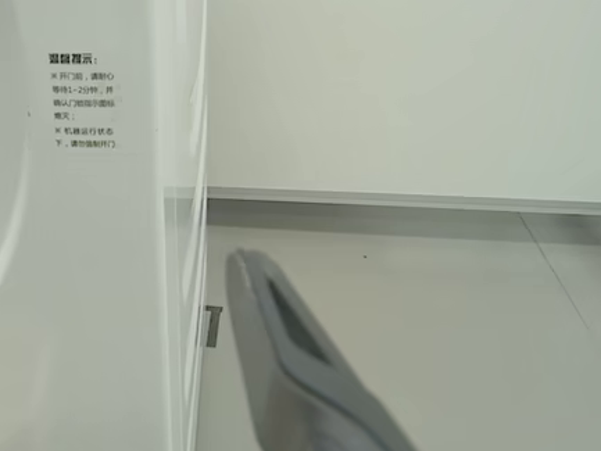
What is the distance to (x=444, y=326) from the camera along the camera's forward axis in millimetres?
915

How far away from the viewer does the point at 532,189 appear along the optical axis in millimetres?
1024

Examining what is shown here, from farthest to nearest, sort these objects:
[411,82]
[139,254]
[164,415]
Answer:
[411,82] > [164,415] > [139,254]

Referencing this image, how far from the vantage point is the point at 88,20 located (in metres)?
0.27

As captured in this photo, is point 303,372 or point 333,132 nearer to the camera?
point 303,372

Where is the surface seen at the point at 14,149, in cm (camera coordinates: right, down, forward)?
(-13.4, -3.9, 31.2)

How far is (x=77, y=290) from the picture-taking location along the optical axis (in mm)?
338

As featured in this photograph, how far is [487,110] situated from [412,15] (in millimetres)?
157

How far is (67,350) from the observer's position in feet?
1.17

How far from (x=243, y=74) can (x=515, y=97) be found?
321 millimetres

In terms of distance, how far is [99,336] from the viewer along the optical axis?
13.94 inches

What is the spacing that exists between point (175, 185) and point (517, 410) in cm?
56.3

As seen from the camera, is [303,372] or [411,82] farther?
[411,82]

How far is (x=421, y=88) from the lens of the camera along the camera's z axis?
3.049 feet

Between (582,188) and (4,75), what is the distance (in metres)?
0.87

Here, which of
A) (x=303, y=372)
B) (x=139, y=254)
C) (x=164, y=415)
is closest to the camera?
(x=303, y=372)

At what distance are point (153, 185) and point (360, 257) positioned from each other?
737mm

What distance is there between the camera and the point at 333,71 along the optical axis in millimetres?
905

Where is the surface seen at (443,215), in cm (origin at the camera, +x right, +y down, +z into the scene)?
(20.0, -1.5, 115.1)

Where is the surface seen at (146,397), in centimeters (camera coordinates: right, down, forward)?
(-8.3, 9.6, 37.9)

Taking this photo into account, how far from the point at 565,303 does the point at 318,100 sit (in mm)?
392

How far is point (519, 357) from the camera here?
0.88m
